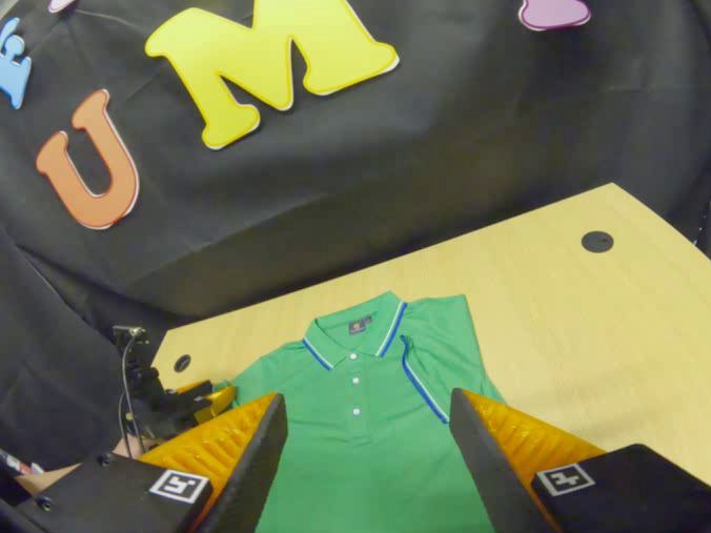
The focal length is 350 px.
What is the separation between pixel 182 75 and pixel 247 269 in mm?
452

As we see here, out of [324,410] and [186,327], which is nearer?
[324,410]

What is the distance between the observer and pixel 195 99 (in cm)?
45.8

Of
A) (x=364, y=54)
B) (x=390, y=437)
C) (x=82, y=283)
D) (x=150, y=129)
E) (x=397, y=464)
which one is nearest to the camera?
(x=397, y=464)

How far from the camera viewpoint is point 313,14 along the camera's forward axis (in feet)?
1.21

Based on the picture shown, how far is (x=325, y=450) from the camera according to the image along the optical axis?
14.31 inches

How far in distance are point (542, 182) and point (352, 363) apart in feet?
1.60

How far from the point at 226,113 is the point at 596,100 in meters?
0.65

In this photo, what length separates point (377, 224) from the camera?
60.5 cm

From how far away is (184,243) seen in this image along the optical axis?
2.071 feet

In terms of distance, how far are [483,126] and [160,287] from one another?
0.78 meters

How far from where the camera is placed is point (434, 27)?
1.232 feet

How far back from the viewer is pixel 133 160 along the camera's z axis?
520 millimetres

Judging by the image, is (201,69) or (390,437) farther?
(201,69)

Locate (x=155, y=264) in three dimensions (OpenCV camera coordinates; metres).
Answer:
(-0.451, -0.003, 0.664)

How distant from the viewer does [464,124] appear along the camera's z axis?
1.561 feet

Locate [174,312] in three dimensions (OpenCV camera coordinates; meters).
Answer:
(-0.460, 0.135, 0.761)

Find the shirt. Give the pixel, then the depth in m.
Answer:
[371, 505], 0.283 m
